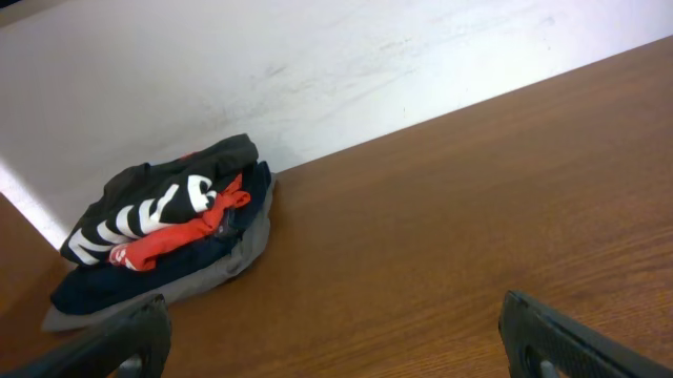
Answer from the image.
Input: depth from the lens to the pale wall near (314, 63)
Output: ~56.4 centimetres.
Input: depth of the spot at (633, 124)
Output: ~41.0 centimetres.
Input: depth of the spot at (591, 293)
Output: ~25.3 centimetres.
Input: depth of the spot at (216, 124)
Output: ~59.8 centimetres.
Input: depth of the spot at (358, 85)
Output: ~58.6 centimetres.
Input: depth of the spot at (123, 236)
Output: ~40.3 centimetres.
